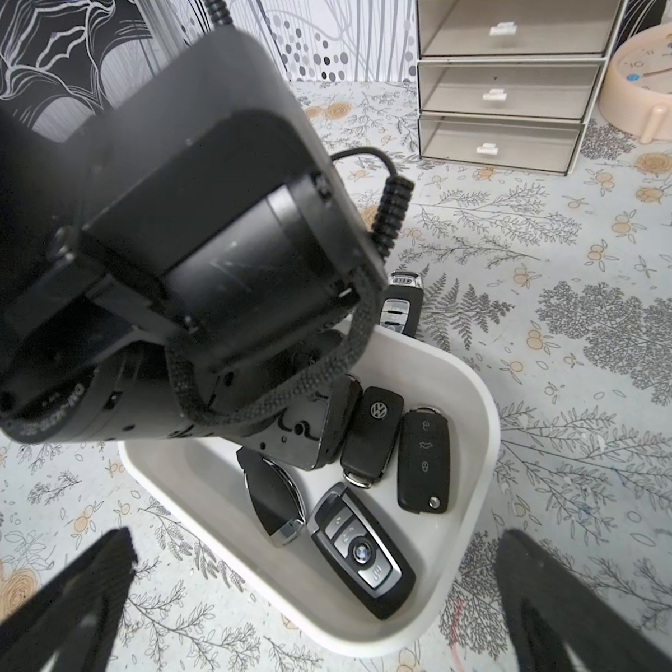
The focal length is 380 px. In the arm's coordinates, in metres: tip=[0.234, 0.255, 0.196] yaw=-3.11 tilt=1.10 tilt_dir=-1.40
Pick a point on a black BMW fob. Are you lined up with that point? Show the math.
Black BMW fob: pixel (362, 558)
Spot straight below the gripper: (389, 592)
Offset right in the picture ≈ -0.015 m
Offset up in the picture ≈ 0.017 m
Picture right, in the arm's axes = (cos(yaw), sin(yaw)) = (cos(-3.11), sin(-3.11)) = (-1.000, -0.032)
Picture up, in the arm's axes = (-sin(yaw), cos(yaw)) = (0.032, -1.000)
Move = offset right × picture right + offset up × picture up = -0.015 × (-1.000, -0.032) + 0.017 × (0.032, -1.000) = (0.016, -0.017) m
Target = tip + move = (0.234, 0.255) + (0.016, -0.017) = (0.250, 0.238) m
Length of the move = √(0.016² + (-0.017)²) = 0.023 m
Lined up (within 0.02 m)? 0.023 ≥ 0.02, so no
